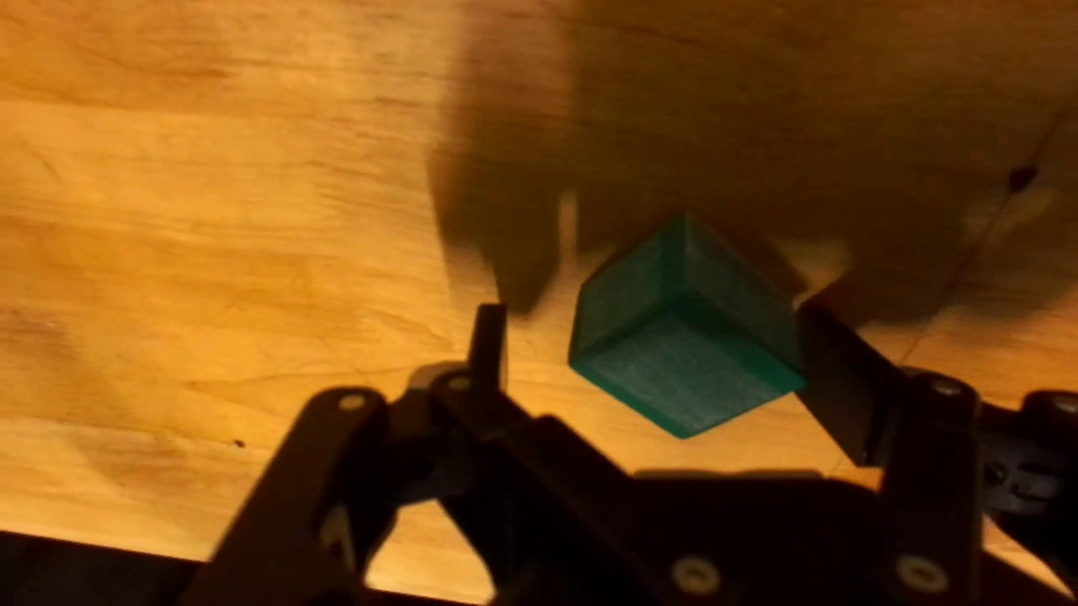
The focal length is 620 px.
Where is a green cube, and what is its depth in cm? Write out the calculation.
Pixel: (683, 346)
Opposite edges: (606, 266), (757, 405)
Apparent size = sqrt((757 - 606)**2 + (405 - 266)**2) = 205 px
Actual size ~ 4.7 cm
Distance from the camera = focal length * actual size / apparent size = 620 * 4.7 / 205 = 14.2 cm
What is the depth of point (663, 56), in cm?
12.1
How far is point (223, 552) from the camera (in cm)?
7.8
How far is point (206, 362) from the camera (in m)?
0.214
